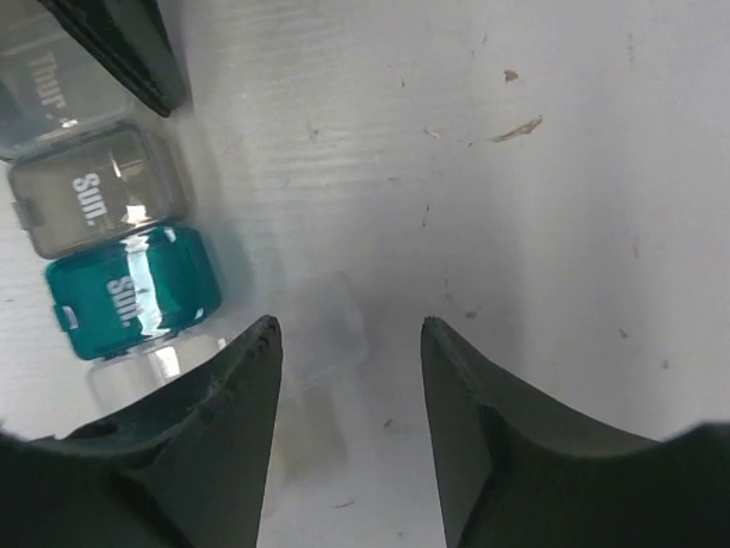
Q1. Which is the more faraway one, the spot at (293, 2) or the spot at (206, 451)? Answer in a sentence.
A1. From the camera's viewpoint, the farther of the spot at (293, 2) and the spot at (206, 451) is the spot at (293, 2).

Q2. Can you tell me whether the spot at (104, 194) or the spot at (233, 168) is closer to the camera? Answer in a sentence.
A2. Of the spot at (233, 168) and the spot at (104, 194), the one nearer the lens is the spot at (104, 194).

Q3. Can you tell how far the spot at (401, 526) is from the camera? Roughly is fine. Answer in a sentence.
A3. The distance between the lens and the spot at (401, 526) is 0.17 meters.

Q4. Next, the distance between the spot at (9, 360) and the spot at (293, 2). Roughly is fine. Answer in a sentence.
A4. From the spot at (9, 360) to the spot at (293, 2) it is 0.14 meters.

